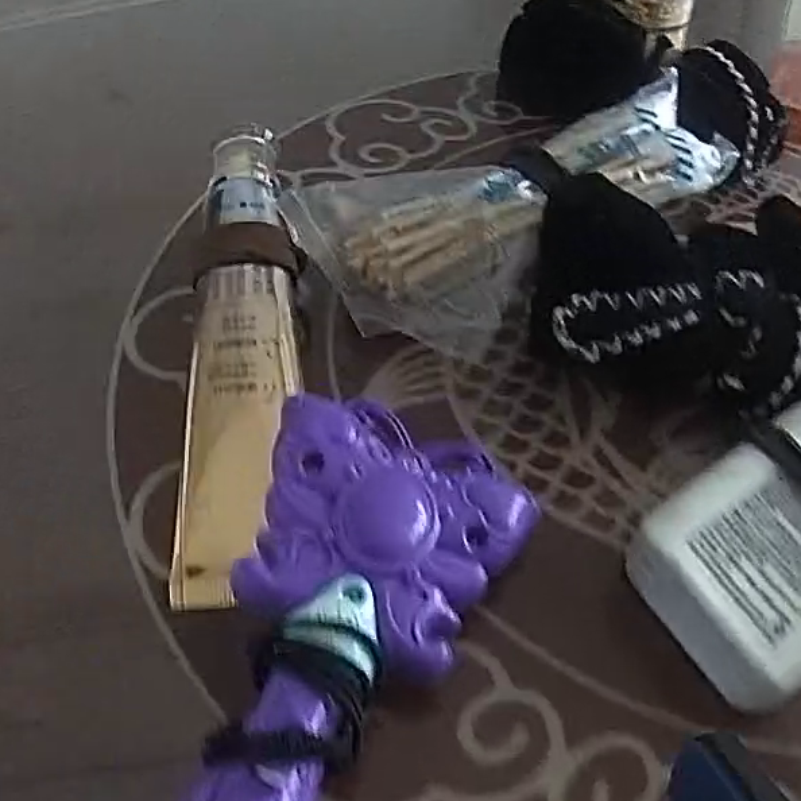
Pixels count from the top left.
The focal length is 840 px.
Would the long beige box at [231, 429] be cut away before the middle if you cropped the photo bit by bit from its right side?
no

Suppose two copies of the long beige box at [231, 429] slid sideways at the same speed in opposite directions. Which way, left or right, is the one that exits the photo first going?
left

